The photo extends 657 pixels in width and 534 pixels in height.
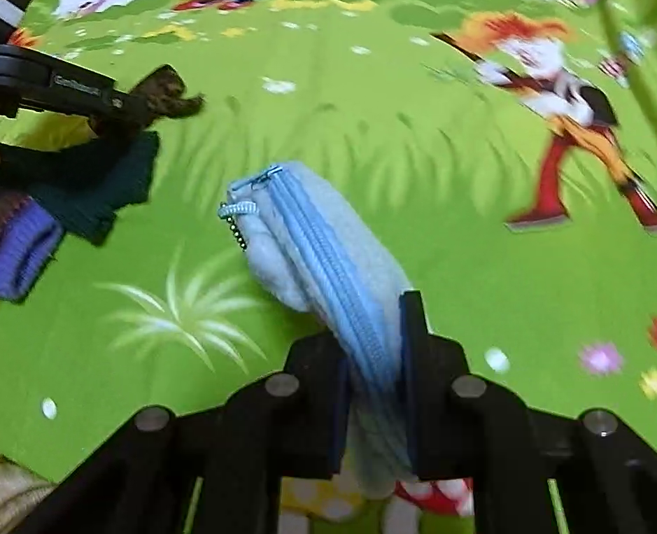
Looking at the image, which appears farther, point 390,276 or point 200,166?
point 200,166

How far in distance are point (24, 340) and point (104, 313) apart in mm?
61

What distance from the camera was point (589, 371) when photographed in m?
0.179

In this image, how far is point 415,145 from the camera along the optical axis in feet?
0.839

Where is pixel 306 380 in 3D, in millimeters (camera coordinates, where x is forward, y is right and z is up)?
(85, -5, -23)

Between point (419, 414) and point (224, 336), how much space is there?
0.480ft

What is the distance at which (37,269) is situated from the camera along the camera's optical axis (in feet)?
0.727

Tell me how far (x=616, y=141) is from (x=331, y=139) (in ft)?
0.668

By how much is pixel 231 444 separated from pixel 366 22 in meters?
0.367

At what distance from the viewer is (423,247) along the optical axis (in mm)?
221

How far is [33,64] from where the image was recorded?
5.90 inches

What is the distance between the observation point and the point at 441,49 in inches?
12.18

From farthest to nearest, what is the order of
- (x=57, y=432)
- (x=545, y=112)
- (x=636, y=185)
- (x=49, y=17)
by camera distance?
(x=49, y=17)
(x=545, y=112)
(x=636, y=185)
(x=57, y=432)

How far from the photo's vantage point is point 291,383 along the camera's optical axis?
3.23 inches

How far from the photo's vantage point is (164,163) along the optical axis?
0.263m

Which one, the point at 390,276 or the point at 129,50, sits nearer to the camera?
the point at 390,276

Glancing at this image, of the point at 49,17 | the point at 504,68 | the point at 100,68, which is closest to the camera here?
the point at 504,68

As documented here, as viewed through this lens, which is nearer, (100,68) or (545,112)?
(545,112)

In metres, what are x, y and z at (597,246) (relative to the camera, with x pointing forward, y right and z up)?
(0.211, 0.152, 0.006)

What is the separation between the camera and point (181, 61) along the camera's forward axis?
324mm

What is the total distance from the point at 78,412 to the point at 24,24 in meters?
0.524

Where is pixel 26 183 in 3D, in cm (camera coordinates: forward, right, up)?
(23.0, -20.1, 4.4)

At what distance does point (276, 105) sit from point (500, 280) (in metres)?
0.189
